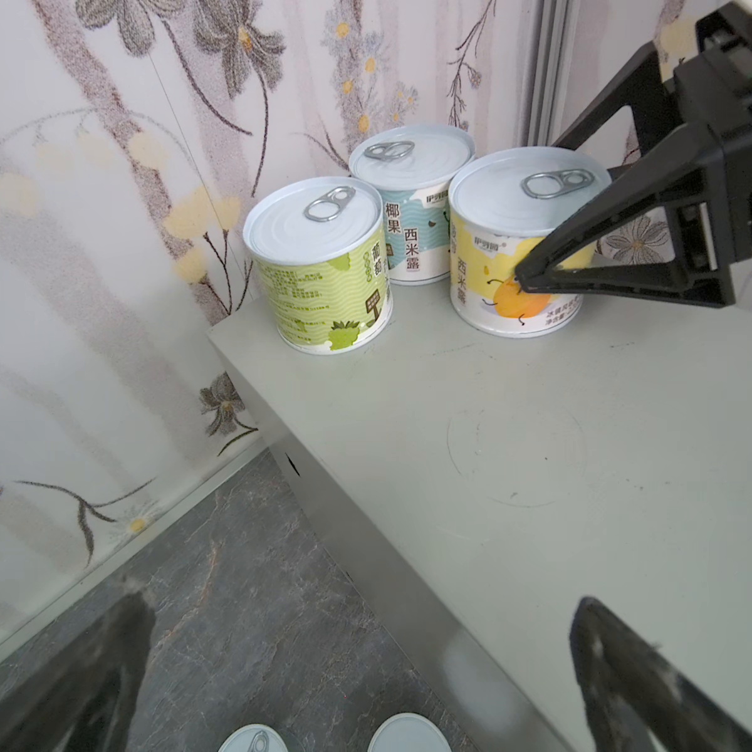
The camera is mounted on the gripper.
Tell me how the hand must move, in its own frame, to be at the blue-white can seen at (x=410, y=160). 0.033 metres to the right; 0.081 metres up; 0.210 metres forward
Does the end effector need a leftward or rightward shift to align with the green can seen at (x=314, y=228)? left
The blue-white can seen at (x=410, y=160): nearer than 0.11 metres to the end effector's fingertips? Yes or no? no
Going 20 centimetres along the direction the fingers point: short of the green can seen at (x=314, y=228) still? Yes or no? no
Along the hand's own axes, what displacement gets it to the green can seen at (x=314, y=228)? 0.020 metres to the left; 0.052 metres up; 0.164 metres forward
